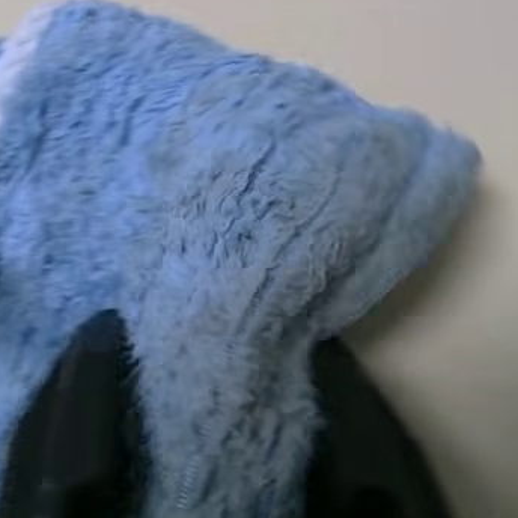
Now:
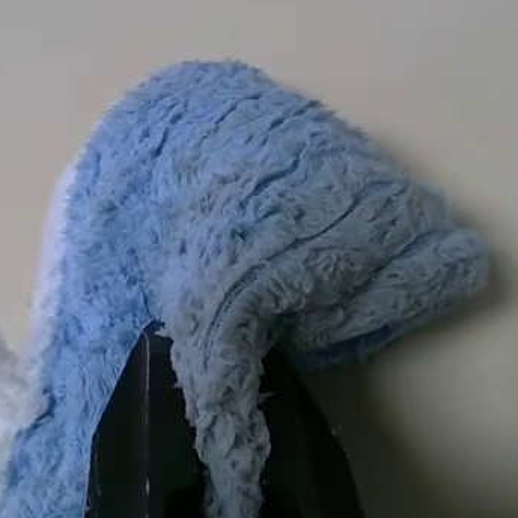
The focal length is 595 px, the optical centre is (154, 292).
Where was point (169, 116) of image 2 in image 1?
moved
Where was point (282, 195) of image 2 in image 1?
moved
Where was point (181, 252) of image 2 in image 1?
moved
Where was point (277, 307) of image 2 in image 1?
moved
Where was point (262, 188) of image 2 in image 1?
moved
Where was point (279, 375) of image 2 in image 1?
on the gripper
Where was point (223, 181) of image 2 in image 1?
moved
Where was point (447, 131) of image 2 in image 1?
out of view
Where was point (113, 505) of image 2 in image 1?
on the gripper
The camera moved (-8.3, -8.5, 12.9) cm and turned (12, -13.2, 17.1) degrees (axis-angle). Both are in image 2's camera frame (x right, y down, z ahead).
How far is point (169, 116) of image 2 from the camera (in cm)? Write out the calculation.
Same point in image 1: it moved, so can't triangulate
Estimated depth ≈ 13.2 cm
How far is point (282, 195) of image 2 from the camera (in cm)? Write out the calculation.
Same point in image 1: it moved, so can't triangulate
Estimated depth ≈ 10.8 cm
